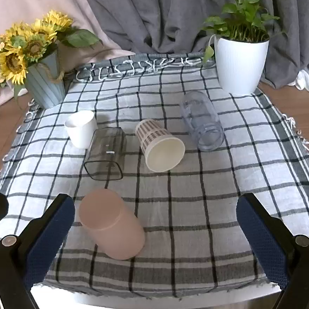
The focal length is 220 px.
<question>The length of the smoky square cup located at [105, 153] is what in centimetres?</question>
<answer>Roughly 10.2 cm.</answer>
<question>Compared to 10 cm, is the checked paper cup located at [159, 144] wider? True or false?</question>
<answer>false</answer>
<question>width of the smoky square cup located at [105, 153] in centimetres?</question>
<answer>Around 6.9 cm, I'd say.</answer>
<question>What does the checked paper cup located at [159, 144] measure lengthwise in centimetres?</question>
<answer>My estimate is 10.1 cm.</answer>
